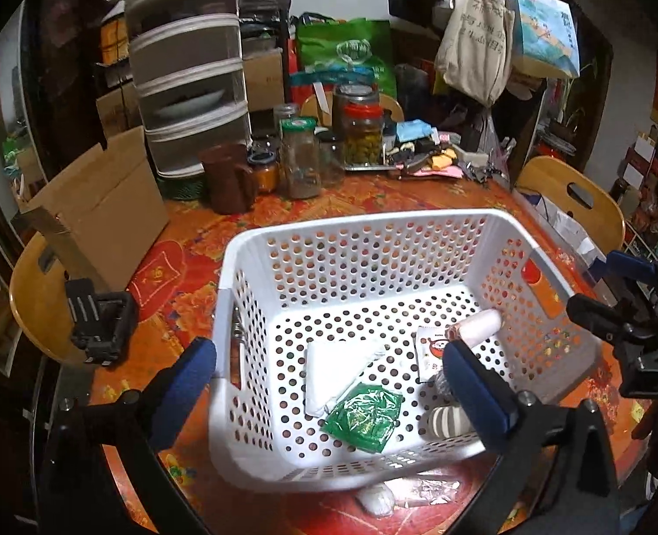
Looking at the spot at (498, 140) and the spot at (318, 472), what sits nearer the lens is the spot at (318, 472).
With the spot at (479, 221) set to zero depth, the spot at (302, 195) sits at 21.5 cm.
For the spot at (276, 373) versus the spot at (357, 439), closer to the camera is the spot at (357, 439).
The direct distance between the spot at (479, 221) and the spot at (318, 472) works out to 28.8 cm.
Along the camera's viewing axis, the spot at (348, 124) is 50.8 cm out.
